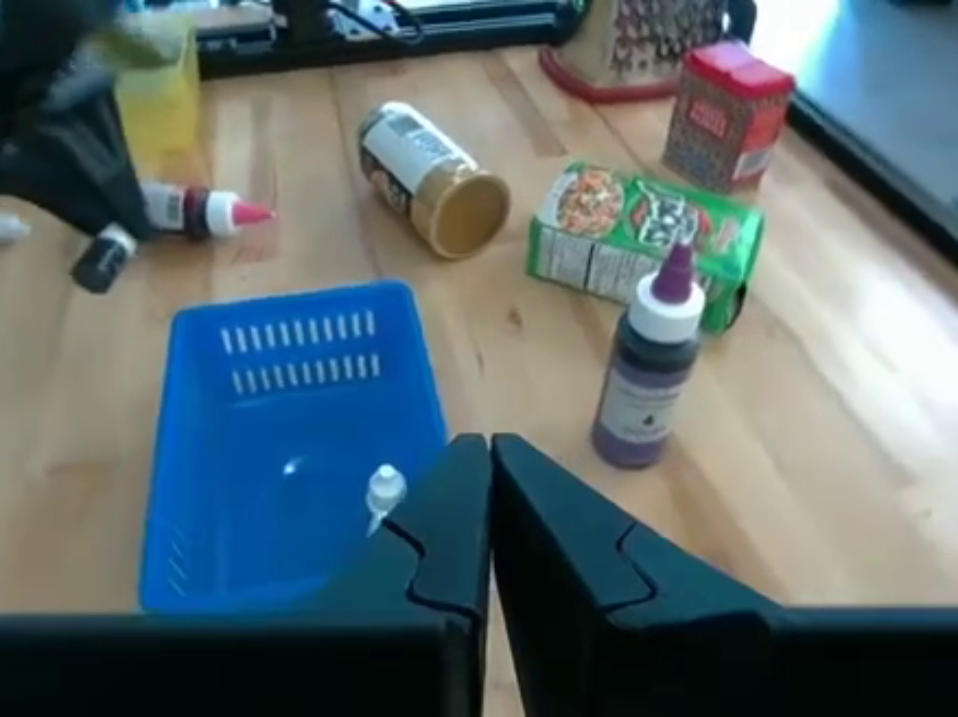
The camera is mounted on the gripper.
width of the purple bottle seen at (655, 335) in scene	31 mm.
distance between the purple bottle seen at (655, 335) and the green carton seen at (611, 215)	149 mm.
